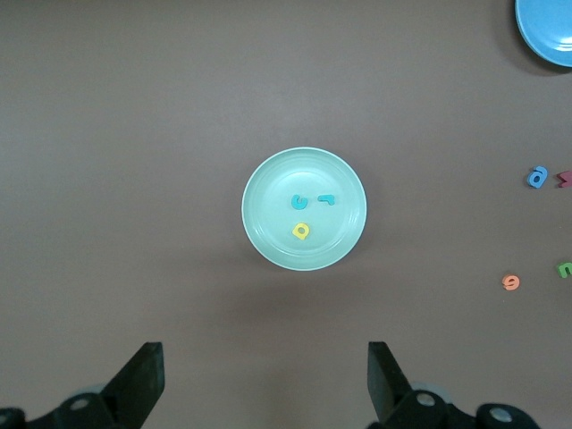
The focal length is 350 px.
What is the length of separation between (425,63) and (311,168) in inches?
9.58

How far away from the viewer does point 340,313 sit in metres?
0.599

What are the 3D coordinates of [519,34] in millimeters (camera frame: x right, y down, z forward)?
(360, -287, 535)

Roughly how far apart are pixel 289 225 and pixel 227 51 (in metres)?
0.291

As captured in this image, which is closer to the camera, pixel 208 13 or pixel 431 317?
pixel 208 13

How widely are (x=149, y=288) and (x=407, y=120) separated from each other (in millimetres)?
513

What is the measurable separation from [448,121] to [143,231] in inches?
20.90

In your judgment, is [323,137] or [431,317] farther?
[431,317]

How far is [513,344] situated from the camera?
60.8 cm

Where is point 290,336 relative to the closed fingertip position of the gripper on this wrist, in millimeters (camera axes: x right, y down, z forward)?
(14, 144, 441)

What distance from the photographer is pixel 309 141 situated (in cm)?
55.8

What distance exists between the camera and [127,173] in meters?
0.565

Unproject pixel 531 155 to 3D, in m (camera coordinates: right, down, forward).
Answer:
(0.396, -0.102, 0.561)

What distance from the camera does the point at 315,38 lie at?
0.535 metres

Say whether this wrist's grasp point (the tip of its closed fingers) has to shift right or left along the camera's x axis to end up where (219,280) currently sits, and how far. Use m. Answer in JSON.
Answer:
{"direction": "left", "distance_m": 0.108}

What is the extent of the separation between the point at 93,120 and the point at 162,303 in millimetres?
323

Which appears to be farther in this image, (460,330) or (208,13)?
(460,330)

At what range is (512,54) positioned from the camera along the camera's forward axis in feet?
1.766

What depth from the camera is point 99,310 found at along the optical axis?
1.966 ft

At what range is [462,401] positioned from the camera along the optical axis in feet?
2.044

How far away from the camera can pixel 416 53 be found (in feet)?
1.765

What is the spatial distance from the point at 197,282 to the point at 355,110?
0.387 metres

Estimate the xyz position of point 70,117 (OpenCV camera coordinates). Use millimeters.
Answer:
(-352, -162, 552)

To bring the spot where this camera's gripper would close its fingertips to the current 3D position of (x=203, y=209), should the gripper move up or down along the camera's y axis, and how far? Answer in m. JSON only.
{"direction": "up", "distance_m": 0.077}

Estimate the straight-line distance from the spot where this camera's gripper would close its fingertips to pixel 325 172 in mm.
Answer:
423
